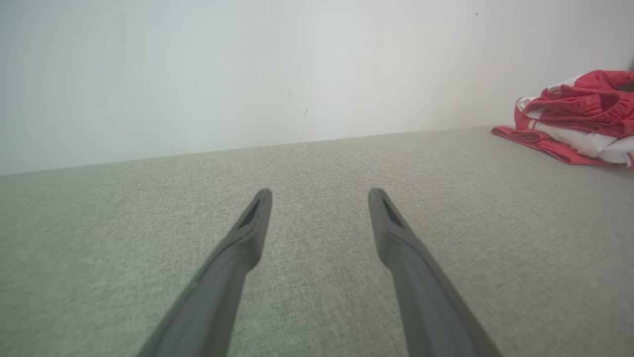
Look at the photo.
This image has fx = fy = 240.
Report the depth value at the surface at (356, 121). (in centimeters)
56.7cm
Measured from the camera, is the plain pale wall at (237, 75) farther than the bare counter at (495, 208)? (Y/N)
Y
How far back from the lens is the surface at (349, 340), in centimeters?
10.8cm
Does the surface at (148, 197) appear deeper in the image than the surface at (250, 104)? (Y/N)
N
